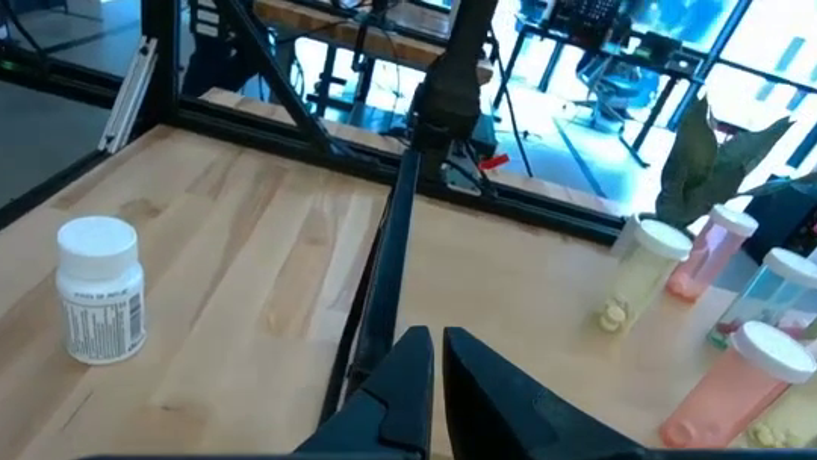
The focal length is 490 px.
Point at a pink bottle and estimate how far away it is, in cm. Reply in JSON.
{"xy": [730, 227], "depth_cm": 29.1}
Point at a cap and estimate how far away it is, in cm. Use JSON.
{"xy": [767, 347], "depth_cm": 17.6}
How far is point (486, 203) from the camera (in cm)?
69.8
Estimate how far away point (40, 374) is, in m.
0.317
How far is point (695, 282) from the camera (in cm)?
31.5
